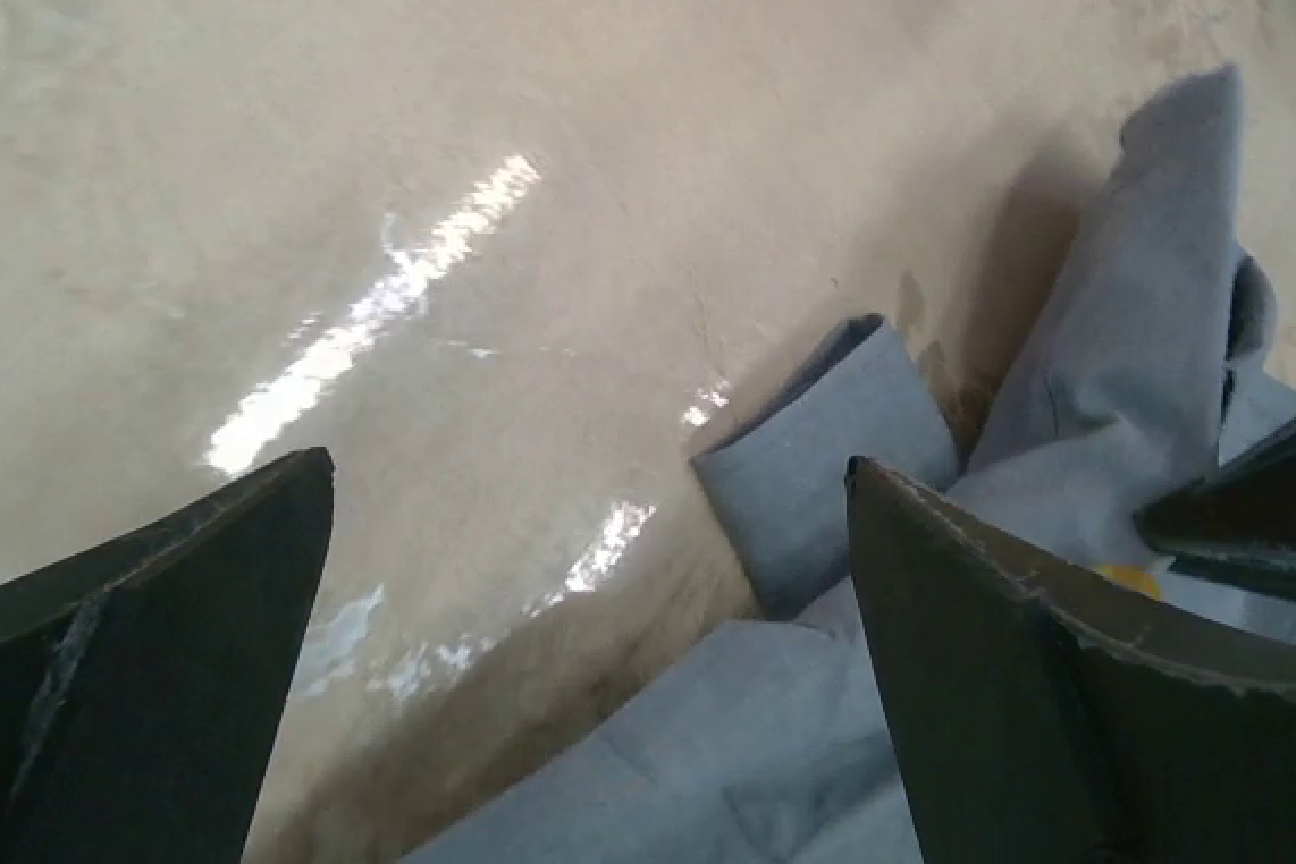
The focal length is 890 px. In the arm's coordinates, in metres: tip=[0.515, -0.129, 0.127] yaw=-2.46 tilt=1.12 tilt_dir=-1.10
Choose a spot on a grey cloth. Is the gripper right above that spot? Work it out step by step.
Grey cloth: at (747, 756)
Spot straight below the gripper: (441, 499)
Error right in the image: about 0.068 m
Error up in the image: about -0.063 m
Image right, in the arm's axes = (cos(yaw), sin(yaw)) = (cos(-2.46), sin(-2.46)) = (-0.777, -0.630)
Image up, in the arm's axes = (-sin(yaw), cos(yaw)) = (0.630, -0.777)
Move = error right * image right + error up * image up = 0.068 * (-0.777, -0.630) + (-0.063) * (0.630, -0.777) = (-0.093, 0.006) m
Goal = tip + move = (0.515, -0.129) + (-0.093, 0.006) = (0.422, -0.123) m
Length of the move = sqrt((-0.093)^2 + 0.006^2) = 0.093 m
Lined up (within 0.02 m)? 0.093 >= 0.02, so no
